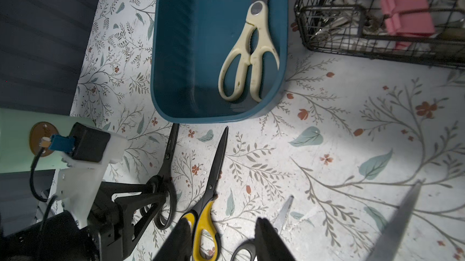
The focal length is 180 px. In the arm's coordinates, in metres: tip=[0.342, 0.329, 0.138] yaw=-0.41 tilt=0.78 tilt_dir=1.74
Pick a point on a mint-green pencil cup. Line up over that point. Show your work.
Mint-green pencil cup: at (12, 130)
Spot straight below the gripper: (279, 191)
Offset right in the image: about -0.381 m
Offset up in the image: about 0.071 m
Image right, in the arm's axes = (cos(yaw), sin(yaw)) = (cos(-0.41), sin(-0.41)) = (0.917, -0.399)
Image up, in the arm's axes = (-sin(yaw), cos(yaw)) = (0.399, 0.917)
Move = offset right * image right + offset up * image up = -0.381 * (0.917, -0.399) + 0.071 * (0.399, 0.917) = (-0.321, 0.217) m
New position = tip + move = (0.342, 0.329) + (-0.321, 0.217) = (0.021, 0.546) m
Length of the move = sqrt((-0.321)^2 + 0.217^2) = 0.387 m
Already lined up (within 0.02 m)? 0.387 >= 0.02, so no
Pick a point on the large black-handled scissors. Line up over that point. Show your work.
Large black-handled scissors: at (160, 184)
Spot straight below the gripper: (279, 191)
Offset right in the image: about -0.178 m
Offset up in the image: about -0.003 m
Image right, in the arm's axes = (cos(yaw), sin(yaw)) = (cos(-0.41), sin(-0.41)) = (0.917, -0.399)
Image up, in the arm's axes = (-sin(yaw), cos(yaw)) = (0.399, 0.917)
Move = offset right * image right + offset up * image up = -0.178 * (0.917, -0.399) + (-0.003) * (0.399, 0.917) = (-0.164, 0.068) m
New position = tip + move = (0.342, 0.329) + (-0.164, 0.068) = (0.178, 0.397) m
Length of the move = sqrt((-0.164)^2 + 0.068^2) = 0.178 m
Already lined up (within 0.02 m)? 0.178 >= 0.02, so no
